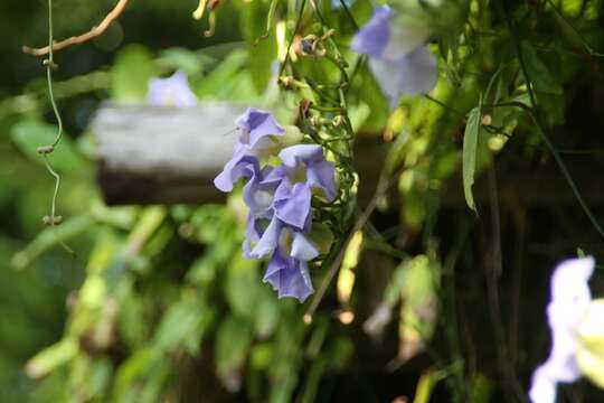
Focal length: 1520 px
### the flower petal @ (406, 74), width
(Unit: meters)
I'd say 0.04 meters.

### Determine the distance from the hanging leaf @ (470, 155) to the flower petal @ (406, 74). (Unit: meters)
The distance is about 0.14 meters.

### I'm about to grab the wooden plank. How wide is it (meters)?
0.13 meters wide.

